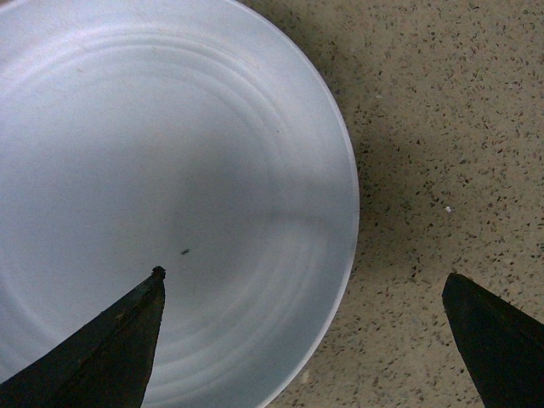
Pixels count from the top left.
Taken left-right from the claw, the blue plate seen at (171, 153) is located 60 millimeters left.
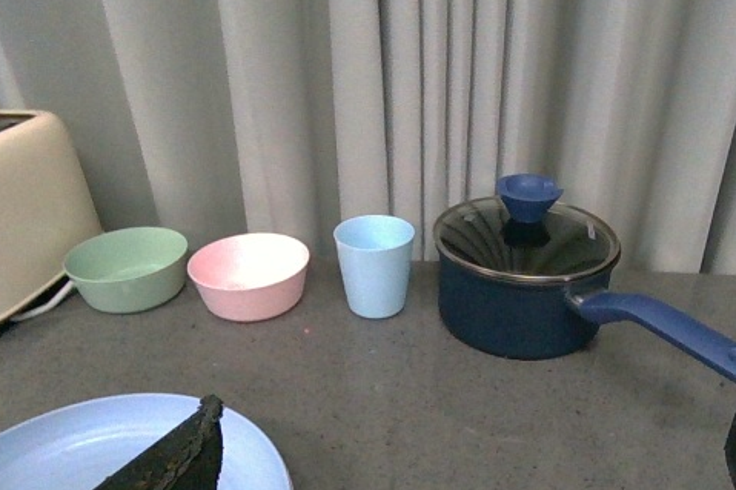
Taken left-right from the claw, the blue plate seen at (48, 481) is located 257 millimeters left.
